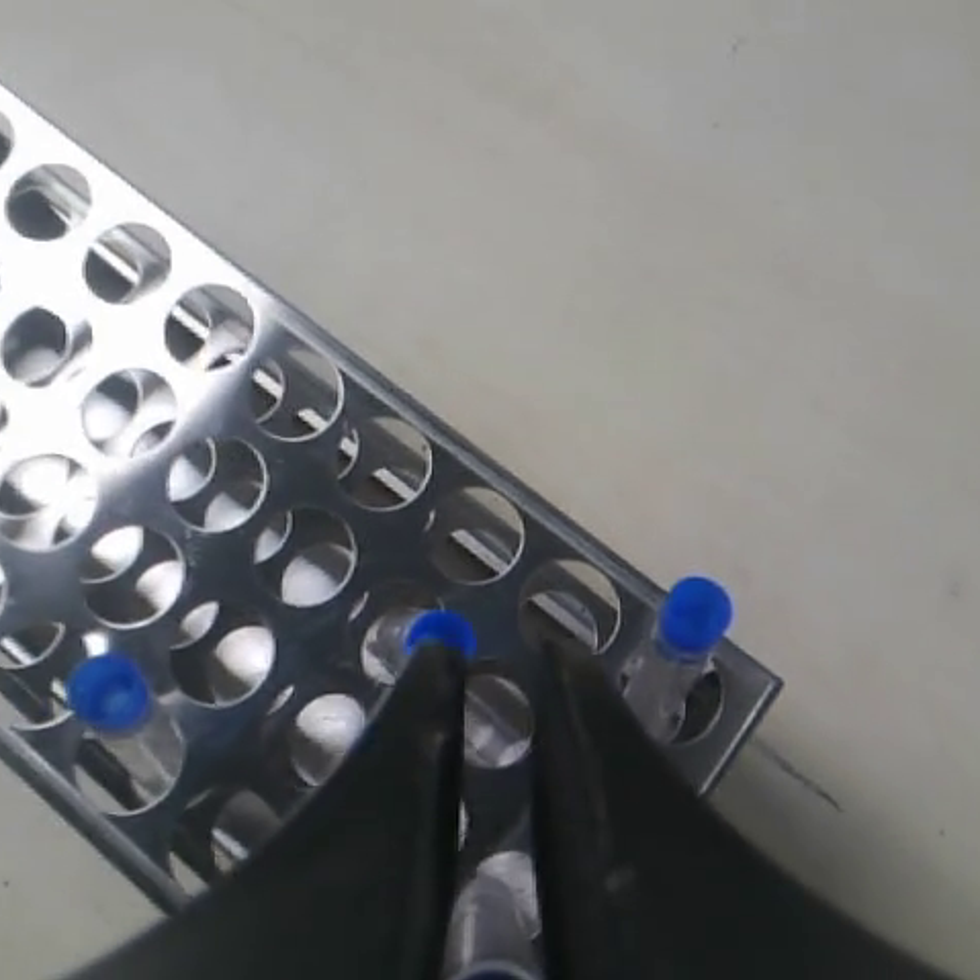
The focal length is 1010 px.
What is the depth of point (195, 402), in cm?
22.8
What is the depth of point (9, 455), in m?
0.223
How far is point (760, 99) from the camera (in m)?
0.366
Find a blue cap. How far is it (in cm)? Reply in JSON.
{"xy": [107, 686], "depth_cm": 17.5}
